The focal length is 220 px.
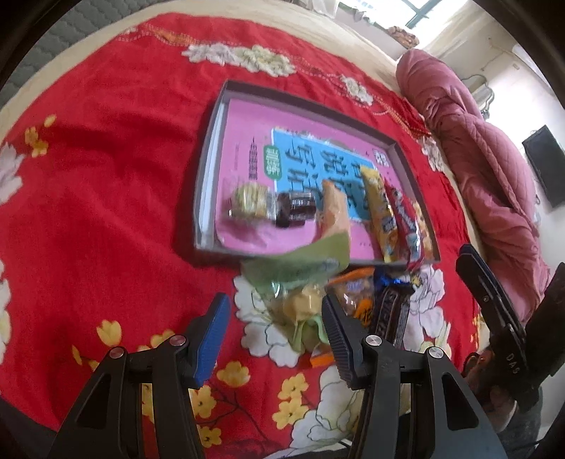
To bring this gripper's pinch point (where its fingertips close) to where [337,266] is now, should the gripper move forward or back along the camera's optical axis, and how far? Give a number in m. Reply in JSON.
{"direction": "forward", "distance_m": 0.028}

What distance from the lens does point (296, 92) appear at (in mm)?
291

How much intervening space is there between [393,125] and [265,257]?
17.46 inches

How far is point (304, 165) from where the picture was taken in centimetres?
23.7

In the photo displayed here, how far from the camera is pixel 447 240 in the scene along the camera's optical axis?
0.344 m

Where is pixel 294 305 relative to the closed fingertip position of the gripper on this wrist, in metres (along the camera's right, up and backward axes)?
(0.012, -0.012, -0.024)

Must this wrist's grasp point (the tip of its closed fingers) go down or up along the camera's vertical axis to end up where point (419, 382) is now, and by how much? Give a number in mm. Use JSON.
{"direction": "down", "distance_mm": 18}

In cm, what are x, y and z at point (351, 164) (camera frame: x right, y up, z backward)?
(10.1, 10.7, -27.4)

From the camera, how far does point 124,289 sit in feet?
0.389

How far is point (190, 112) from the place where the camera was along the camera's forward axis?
196 millimetres

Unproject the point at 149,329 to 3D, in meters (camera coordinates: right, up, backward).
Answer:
(-0.086, -0.059, -0.119)

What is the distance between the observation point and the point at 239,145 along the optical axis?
211 millimetres

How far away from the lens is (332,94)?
323 mm

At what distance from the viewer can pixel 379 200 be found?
223 millimetres

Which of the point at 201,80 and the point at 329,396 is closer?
the point at 329,396

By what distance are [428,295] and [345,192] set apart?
18.6cm

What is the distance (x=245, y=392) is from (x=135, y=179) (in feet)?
0.640

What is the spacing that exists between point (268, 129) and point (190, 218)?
0.493 ft

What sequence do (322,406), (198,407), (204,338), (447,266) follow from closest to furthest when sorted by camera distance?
(204,338)
(198,407)
(322,406)
(447,266)

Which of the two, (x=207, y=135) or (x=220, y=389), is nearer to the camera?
(x=220, y=389)

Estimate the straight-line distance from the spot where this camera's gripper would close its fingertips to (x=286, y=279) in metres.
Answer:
0.033

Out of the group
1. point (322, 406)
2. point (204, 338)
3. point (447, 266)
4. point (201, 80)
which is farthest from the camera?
point (447, 266)

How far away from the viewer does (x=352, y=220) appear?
0.234 meters

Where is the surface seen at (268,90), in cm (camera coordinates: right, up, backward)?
(-1.2, 19.7, -23.3)

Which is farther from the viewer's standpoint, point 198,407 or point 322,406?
point 322,406

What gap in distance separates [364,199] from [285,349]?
0.653 feet

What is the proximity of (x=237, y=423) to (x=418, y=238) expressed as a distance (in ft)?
0.803
